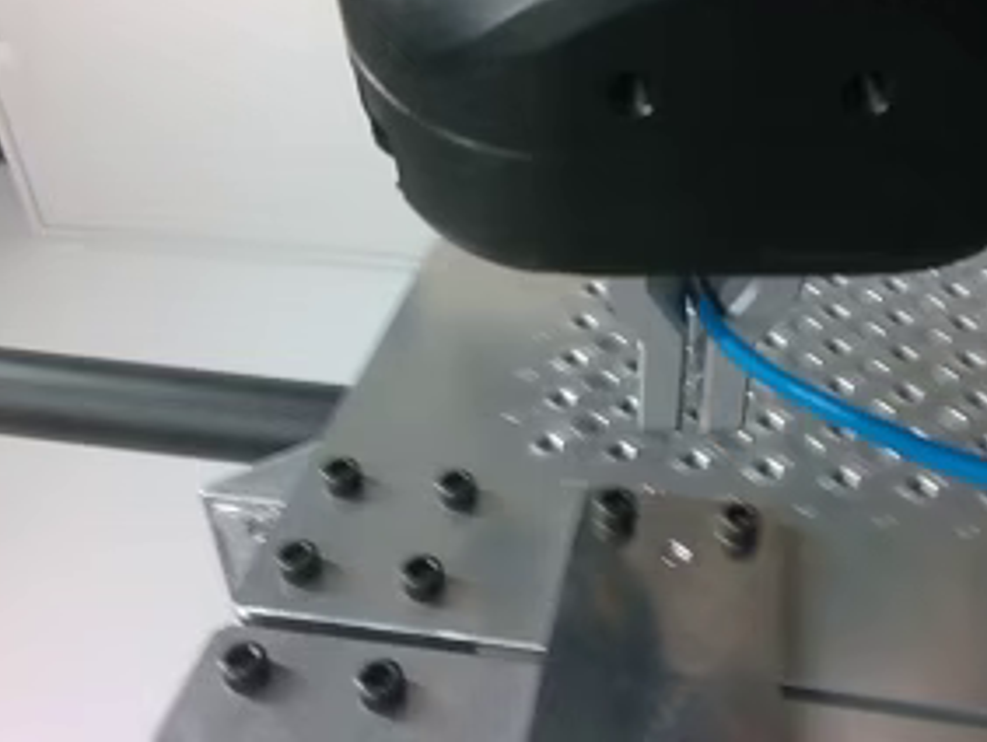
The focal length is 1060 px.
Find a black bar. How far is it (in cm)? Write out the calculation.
Position in the image: (22, 393)
Opposite edges: (92, 441), (101, 361)
Size in pixels = sqrt((101 - 92)^2 + (441 - 361)^2) = 81 px
Real size ≈ 2.7 cm
Depth = focal length * real size / size in pixels = 1060 * 2.7 / 81 = 35.3 cm
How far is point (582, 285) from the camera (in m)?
0.36
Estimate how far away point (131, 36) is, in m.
1.47
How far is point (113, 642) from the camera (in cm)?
108.7
